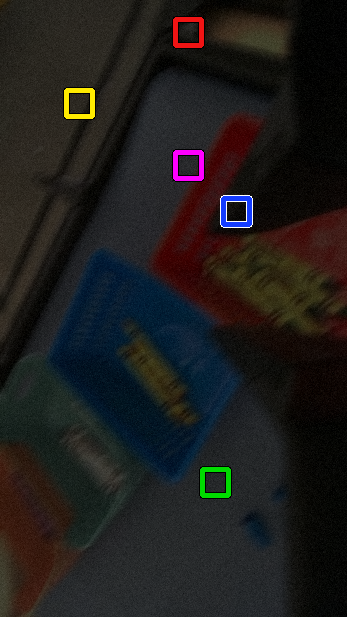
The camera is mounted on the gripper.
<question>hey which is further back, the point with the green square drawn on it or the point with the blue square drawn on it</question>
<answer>the point with the green square drawn on it</answer>
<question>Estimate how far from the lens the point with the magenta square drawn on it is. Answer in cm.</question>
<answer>28cm</answer>
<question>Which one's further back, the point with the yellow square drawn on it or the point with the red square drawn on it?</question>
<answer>the point with the yellow square drawn on it</answer>
